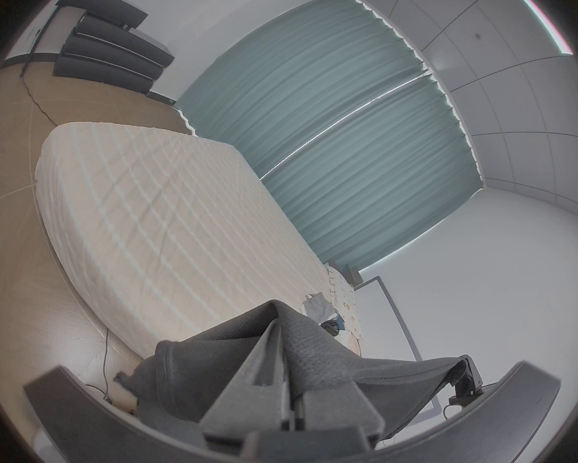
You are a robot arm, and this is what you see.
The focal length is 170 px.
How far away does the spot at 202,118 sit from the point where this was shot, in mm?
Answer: The camera is 1743 millimeters from the spot at 202,118.
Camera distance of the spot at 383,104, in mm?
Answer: The depth is 1415 millimeters.
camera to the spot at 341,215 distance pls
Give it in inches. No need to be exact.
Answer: About 76 inches from the camera.
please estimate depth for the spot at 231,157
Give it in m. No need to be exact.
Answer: 1.25 meters or so.
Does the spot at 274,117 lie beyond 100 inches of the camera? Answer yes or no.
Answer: No
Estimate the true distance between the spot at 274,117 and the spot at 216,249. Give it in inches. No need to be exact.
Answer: Just about 68 inches.
